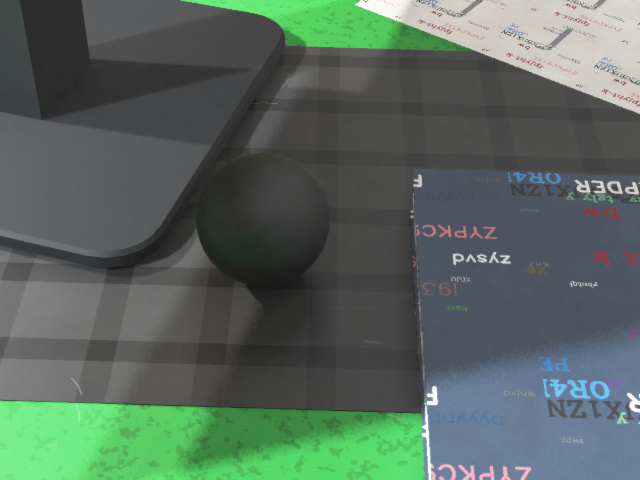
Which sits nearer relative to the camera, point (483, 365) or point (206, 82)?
point (483, 365)

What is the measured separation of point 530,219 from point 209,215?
0.143 meters

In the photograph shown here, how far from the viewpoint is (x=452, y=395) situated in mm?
393

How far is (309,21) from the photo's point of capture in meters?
0.633

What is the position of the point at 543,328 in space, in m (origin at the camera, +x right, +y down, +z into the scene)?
(0.088, 0.035, 0.419)

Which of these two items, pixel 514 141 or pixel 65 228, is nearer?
pixel 65 228

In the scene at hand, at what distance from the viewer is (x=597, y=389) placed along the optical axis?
39.6 centimetres

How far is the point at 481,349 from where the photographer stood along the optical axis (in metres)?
0.410

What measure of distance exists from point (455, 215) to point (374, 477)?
5.24 inches

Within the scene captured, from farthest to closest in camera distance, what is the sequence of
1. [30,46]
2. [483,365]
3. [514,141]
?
1. [514,141]
2. [30,46]
3. [483,365]

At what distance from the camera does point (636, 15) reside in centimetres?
64.5

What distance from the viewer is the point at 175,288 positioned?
1.509 feet

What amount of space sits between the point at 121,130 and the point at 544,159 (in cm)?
21.3

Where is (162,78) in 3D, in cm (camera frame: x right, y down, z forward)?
(-8.4, -8.6, 56.4)

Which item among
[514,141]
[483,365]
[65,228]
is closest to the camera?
[483,365]

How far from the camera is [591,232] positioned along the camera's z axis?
0.463 meters

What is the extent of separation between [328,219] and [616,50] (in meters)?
0.258

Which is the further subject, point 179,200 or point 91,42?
point 91,42

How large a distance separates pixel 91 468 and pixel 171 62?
260 millimetres

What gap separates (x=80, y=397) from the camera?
41.3cm

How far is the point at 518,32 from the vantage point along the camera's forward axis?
2.057 ft

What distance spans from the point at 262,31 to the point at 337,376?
0.252 metres

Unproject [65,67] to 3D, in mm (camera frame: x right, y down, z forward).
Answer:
(-131, -89, 546)
